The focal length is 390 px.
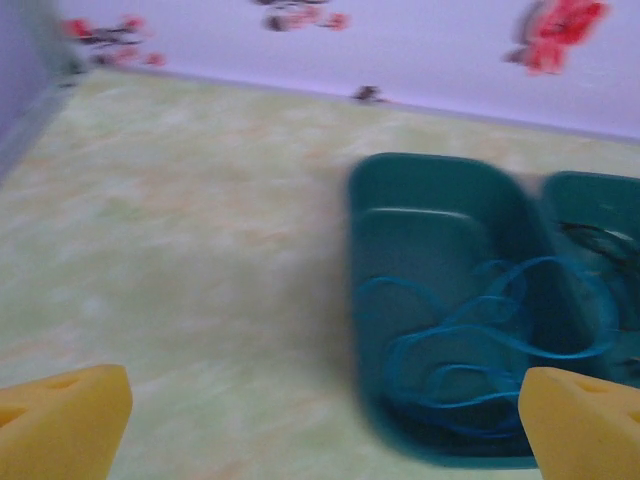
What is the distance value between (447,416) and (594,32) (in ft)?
1.505

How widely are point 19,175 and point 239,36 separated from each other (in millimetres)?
288

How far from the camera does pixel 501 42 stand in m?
0.463

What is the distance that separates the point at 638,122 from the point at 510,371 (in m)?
0.450

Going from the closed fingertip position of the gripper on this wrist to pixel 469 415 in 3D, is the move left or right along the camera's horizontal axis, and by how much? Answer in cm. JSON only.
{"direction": "right", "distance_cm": 10.7}

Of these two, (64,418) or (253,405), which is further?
(253,405)

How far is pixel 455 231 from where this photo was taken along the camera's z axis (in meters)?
0.381

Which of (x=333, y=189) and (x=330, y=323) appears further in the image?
(x=333, y=189)

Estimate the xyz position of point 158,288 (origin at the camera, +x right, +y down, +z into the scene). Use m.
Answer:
(-0.131, 0.040, 0.318)

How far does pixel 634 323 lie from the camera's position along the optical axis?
0.341 m

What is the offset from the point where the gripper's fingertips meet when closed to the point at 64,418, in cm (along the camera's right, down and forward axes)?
(-4.8, 0.3, -2.3)

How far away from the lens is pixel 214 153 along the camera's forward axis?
1.368 feet

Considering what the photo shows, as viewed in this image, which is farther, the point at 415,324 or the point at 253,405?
the point at 415,324

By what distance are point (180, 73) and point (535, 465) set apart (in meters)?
0.555

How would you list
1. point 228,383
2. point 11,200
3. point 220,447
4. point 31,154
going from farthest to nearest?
1. point 31,154
2. point 11,200
3. point 228,383
4. point 220,447

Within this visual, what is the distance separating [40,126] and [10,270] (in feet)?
0.674

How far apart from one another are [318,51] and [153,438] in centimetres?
44.7

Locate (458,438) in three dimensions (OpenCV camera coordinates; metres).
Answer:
(0.097, 0.139, 0.272)

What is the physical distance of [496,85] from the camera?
0.506 metres

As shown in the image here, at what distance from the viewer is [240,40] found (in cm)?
48.5

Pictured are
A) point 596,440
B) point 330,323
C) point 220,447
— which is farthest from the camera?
point 330,323

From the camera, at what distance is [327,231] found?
372mm

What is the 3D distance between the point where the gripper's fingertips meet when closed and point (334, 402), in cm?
20.5

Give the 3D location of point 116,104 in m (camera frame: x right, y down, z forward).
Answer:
(-0.234, -0.155, 0.448)

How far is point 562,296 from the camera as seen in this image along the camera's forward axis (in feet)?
0.930

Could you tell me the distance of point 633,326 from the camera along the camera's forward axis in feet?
1.112

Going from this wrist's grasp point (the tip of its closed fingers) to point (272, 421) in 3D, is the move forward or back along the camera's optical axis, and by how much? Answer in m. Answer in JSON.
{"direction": "forward", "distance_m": 0.174}
